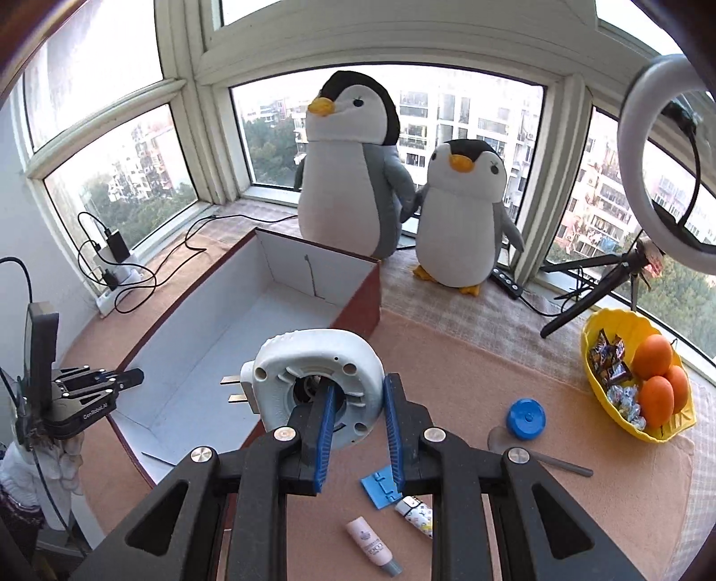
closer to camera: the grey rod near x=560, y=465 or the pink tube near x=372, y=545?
pink tube
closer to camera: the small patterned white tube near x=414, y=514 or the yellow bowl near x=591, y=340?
small patterned white tube
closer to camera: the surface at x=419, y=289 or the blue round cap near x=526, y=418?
blue round cap near x=526, y=418
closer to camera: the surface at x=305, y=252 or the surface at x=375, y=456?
surface at x=375, y=456
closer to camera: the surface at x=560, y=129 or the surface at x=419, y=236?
surface at x=560, y=129
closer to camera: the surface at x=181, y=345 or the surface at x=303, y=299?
surface at x=181, y=345
